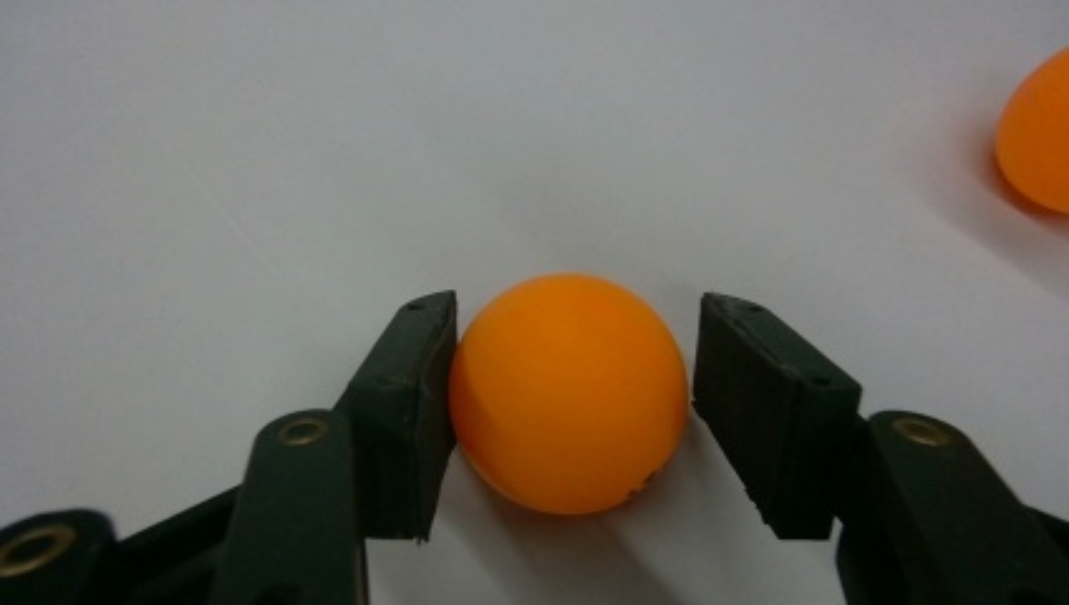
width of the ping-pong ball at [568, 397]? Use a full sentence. The ping-pong ball at [568, 397] is approximately 3.6 centimeters in width.
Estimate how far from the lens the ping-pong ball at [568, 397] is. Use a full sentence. From the lens, the ping-pong ball at [568, 397] is about 7.8 centimeters away.
